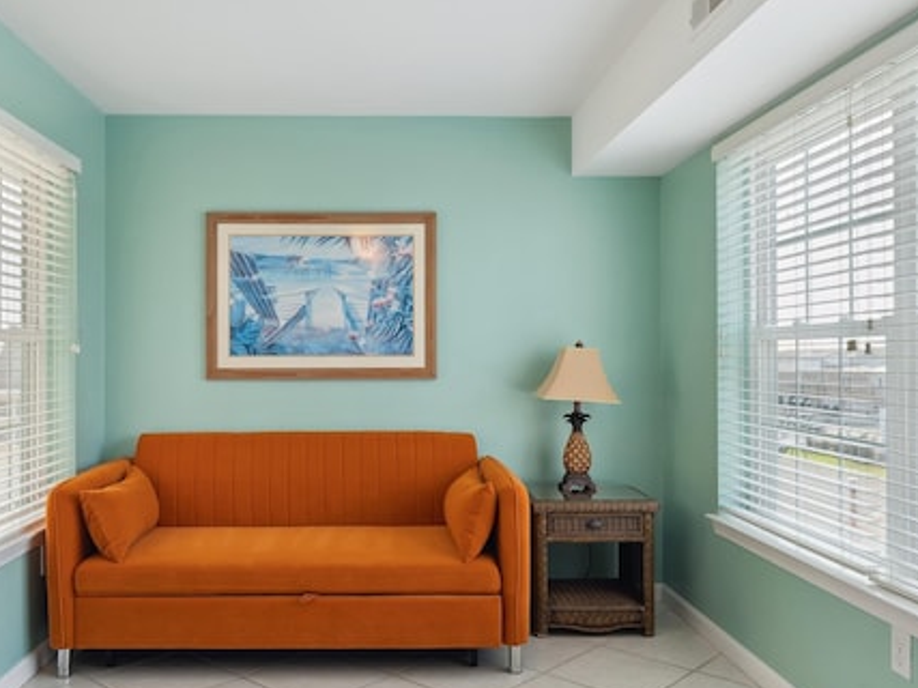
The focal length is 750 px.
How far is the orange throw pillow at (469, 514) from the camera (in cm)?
294.1
